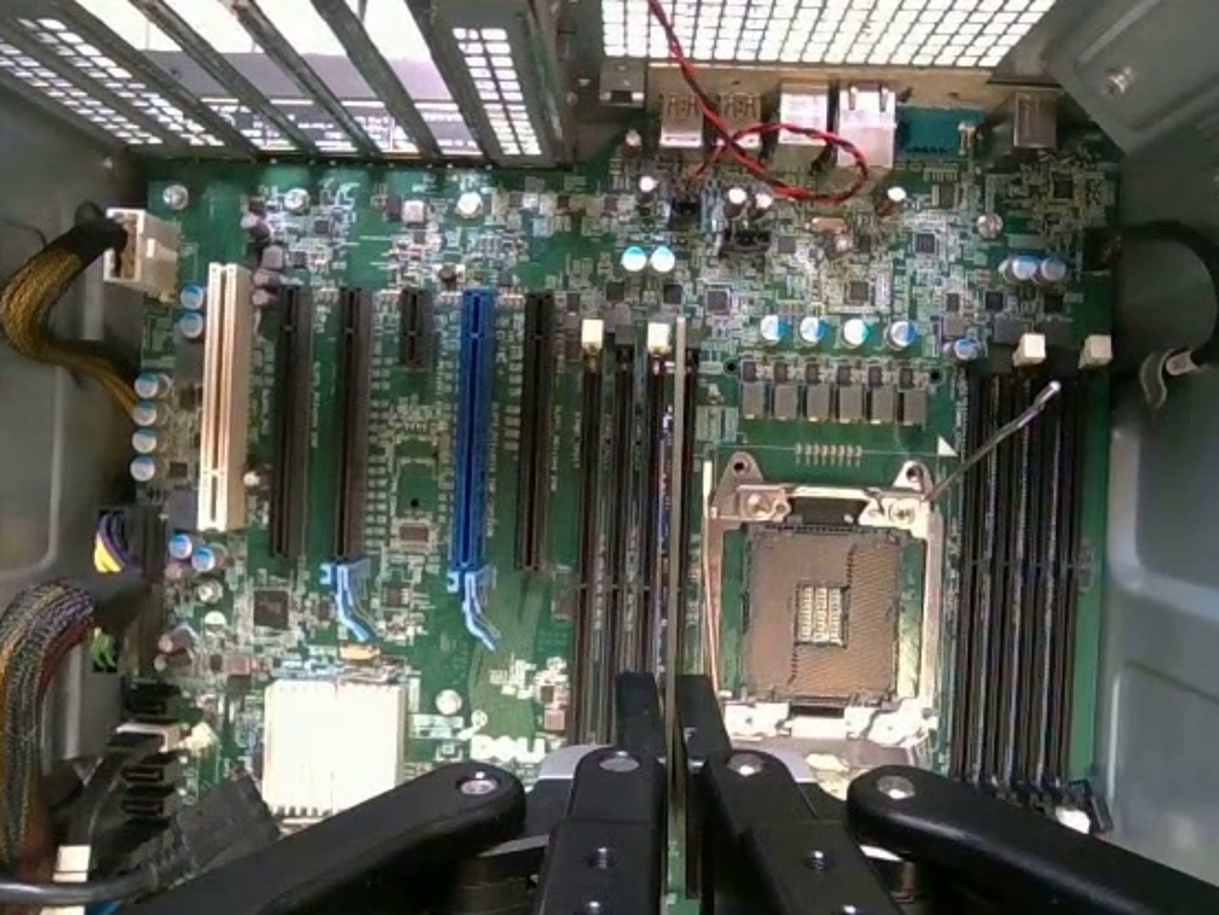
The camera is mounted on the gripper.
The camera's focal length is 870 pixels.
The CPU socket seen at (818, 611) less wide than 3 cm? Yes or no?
No
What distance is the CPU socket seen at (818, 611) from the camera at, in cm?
28.3 cm
